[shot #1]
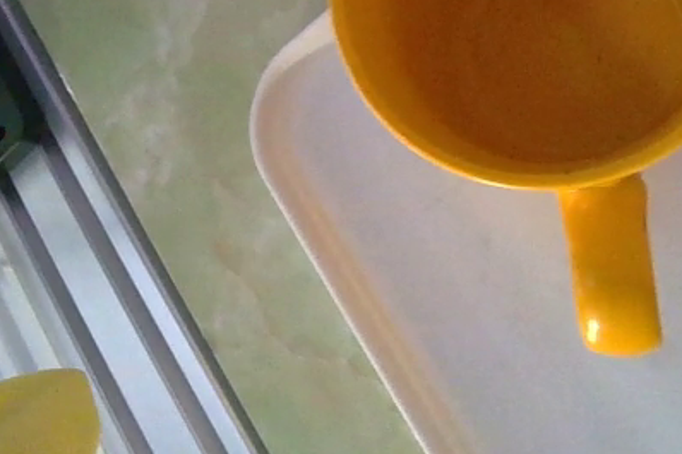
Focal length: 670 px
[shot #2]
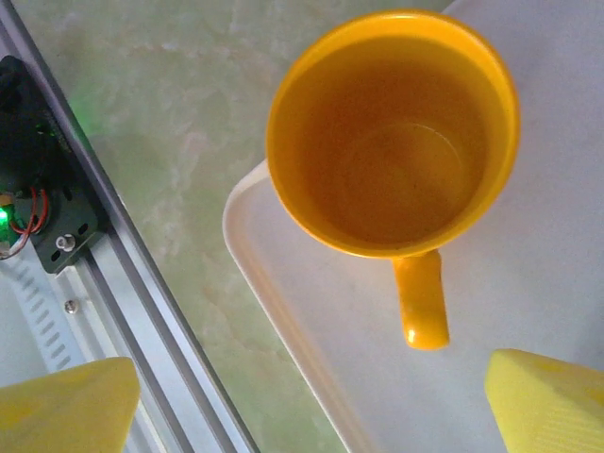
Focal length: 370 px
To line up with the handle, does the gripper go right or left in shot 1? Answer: right
